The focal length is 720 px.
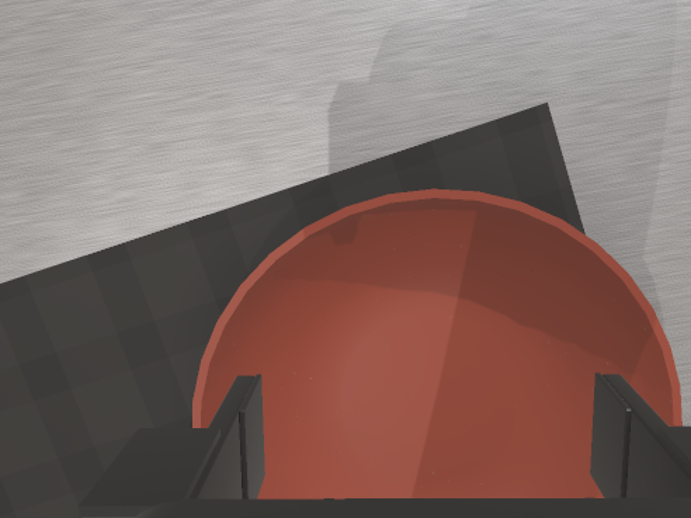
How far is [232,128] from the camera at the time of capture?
0.277 m

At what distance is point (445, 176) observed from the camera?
0.908 feet

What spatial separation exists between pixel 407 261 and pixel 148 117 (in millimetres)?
113

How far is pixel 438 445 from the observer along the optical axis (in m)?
0.290

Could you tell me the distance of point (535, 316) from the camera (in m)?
0.276

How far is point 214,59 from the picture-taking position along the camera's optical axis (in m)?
0.273

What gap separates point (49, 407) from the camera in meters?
0.298

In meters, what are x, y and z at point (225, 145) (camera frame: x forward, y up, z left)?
(0.278, 0.044, 0.046)

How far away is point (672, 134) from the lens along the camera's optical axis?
0.271 meters

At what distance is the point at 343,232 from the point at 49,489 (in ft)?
0.550

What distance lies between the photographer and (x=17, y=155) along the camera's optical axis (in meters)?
0.282

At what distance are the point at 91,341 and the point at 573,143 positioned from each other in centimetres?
20.4

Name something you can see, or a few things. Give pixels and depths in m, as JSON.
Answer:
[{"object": "bowl", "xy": [436, 351], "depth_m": 0.284}]

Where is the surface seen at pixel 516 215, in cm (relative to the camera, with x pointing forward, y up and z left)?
(24.2, 1.5, -5.8)

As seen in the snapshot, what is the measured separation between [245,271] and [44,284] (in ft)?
0.260
